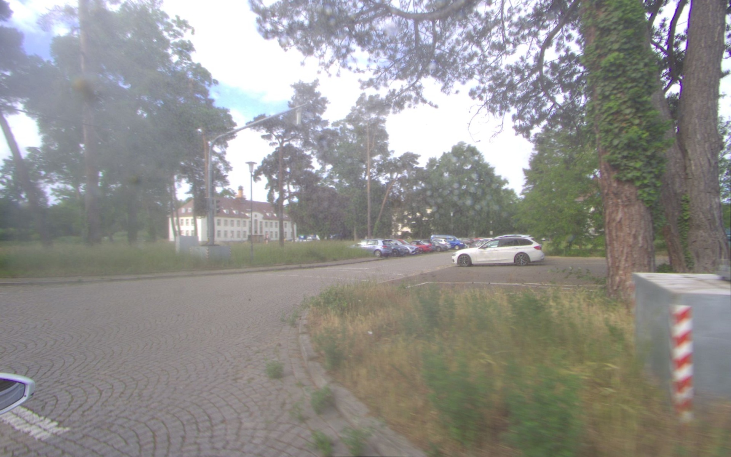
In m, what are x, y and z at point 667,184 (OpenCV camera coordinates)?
(4.97, -0.81, 6.16)

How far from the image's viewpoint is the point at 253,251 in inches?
812

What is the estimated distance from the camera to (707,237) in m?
5.76

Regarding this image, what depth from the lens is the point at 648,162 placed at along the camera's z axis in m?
5.35

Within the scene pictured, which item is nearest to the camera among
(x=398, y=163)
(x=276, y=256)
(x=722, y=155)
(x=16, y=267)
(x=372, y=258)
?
(x=722, y=155)

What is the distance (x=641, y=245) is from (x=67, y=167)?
33247 millimetres

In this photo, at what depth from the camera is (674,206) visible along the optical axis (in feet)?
19.9

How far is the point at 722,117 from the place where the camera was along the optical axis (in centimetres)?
613

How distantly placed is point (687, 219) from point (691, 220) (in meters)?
0.06

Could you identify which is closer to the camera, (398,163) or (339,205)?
(339,205)

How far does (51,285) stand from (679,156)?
17.9 meters

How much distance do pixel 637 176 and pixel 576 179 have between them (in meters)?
22.2

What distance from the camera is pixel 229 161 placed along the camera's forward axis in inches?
2219

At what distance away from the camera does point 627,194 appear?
5508 millimetres

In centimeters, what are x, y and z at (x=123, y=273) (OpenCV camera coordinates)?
(-1055, 160, 1629)

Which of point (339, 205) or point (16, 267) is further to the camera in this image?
point (339, 205)

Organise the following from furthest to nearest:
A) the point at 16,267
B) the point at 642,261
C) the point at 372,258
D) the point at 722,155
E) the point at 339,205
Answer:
the point at 339,205 > the point at 372,258 > the point at 16,267 > the point at 722,155 > the point at 642,261

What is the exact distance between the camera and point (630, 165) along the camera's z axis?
541 cm

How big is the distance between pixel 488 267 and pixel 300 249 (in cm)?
1159

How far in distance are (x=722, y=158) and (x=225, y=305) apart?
965 cm

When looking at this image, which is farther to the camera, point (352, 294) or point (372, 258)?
point (372, 258)

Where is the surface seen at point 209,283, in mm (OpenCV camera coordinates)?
(-5292, 1555, 12611)

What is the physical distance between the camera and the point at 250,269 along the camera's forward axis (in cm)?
1829
